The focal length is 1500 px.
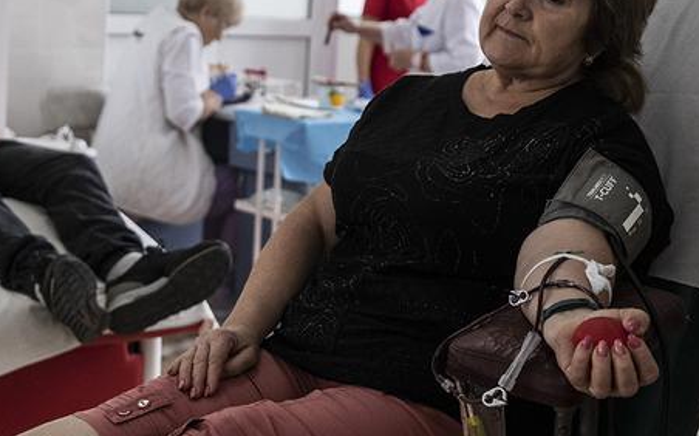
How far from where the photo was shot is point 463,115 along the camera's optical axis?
197 cm

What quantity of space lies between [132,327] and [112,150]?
1758mm

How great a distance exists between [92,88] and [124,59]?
16 centimetres

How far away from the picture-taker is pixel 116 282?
2.84 m

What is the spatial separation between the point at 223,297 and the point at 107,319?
1870 mm

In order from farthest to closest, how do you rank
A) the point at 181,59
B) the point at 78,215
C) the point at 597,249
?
the point at 181,59 > the point at 78,215 > the point at 597,249

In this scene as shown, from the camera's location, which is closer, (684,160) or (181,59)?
(684,160)

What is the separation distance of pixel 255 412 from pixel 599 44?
66 centimetres

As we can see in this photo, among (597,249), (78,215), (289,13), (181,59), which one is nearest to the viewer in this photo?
(597,249)

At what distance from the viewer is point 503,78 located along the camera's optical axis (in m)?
1.98

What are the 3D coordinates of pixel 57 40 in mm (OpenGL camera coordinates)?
(-871, 529, -4464)

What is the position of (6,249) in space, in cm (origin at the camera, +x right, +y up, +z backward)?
(-64, -6, -280)

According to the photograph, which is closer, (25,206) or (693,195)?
(693,195)

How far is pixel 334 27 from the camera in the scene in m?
5.36

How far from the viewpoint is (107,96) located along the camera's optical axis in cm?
459

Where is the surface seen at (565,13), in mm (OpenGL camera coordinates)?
(276, 262, -1903)

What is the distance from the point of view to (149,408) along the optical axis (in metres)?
1.83

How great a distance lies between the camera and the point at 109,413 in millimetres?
1804

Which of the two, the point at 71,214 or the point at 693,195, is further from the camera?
the point at 71,214

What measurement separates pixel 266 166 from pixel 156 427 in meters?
2.71

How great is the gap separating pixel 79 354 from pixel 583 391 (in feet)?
4.85

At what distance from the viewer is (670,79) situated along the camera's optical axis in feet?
6.64

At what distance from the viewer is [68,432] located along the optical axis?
175 centimetres
